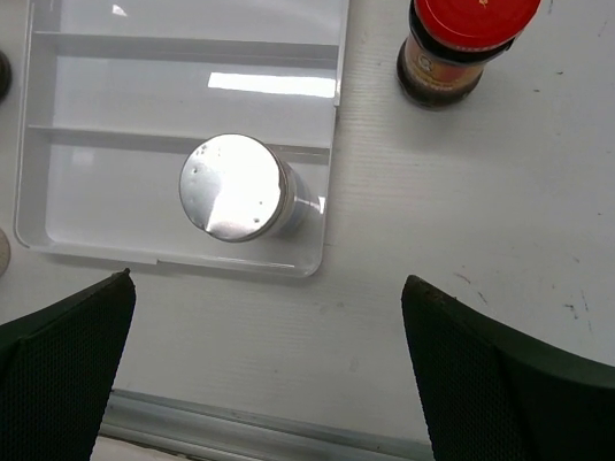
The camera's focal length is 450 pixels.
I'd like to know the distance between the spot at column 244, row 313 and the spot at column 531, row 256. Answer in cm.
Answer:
24.4 cm
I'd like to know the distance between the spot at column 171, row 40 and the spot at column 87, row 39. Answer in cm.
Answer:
8.1 cm
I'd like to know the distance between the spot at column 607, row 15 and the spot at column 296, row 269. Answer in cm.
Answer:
32.0 cm
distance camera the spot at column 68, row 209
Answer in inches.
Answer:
16.0 in
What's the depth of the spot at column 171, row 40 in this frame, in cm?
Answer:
38.8 cm
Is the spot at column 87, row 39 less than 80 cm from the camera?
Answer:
yes
